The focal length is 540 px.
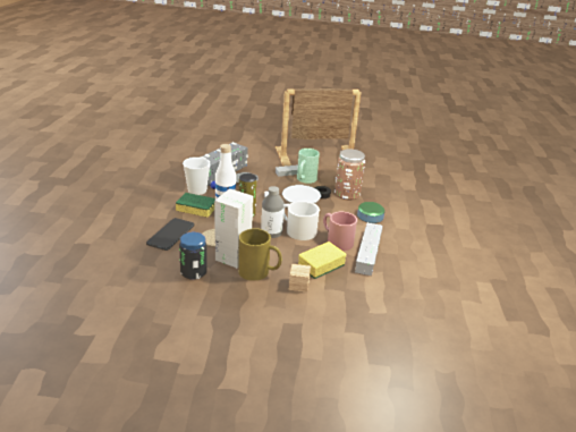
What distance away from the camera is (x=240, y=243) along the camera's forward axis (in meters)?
1.370

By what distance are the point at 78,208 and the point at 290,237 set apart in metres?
0.650

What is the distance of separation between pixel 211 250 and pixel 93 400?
0.539 metres

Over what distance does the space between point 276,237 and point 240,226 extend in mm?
212

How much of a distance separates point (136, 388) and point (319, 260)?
0.555m

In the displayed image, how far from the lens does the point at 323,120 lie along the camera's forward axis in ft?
6.508

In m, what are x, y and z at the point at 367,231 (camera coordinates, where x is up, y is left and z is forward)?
(-0.046, -0.234, 1.568)

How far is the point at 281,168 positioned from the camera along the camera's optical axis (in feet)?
6.345

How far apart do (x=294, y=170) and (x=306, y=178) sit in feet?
0.239

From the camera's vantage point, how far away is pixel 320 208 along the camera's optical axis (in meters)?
1.748

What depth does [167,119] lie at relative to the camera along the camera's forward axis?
2.308 meters

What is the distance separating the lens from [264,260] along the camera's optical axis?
4.557 feet

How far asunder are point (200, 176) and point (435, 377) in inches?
37.53

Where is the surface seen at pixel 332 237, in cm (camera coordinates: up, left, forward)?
(-6.1, -12.8, 153.7)

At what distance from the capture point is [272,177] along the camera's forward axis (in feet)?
6.271

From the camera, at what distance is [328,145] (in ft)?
7.153

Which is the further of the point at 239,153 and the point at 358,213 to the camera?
the point at 239,153

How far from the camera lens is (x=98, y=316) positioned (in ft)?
4.161

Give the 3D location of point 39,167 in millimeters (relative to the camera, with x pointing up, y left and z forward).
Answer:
(167, 844, 1872)
